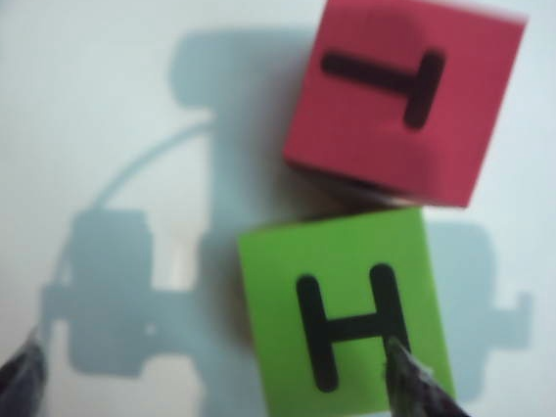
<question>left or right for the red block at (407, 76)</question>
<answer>The red block at (407, 76) is positioned to the gripper's right.</answer>
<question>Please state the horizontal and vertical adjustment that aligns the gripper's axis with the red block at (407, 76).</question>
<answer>The alignment correction needed for the red block at (407, 76) in the tool frame is 4.8 cm to the right and 4.4 cm up.</answer>
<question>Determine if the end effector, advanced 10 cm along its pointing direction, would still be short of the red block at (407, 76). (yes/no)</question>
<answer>no</answer>
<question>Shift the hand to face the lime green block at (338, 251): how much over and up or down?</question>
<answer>Pointing the fingers straight at the lime green block at (338, 251) calls for a shift of 3.1 cm to the right and 0.2 cm up.</answer>
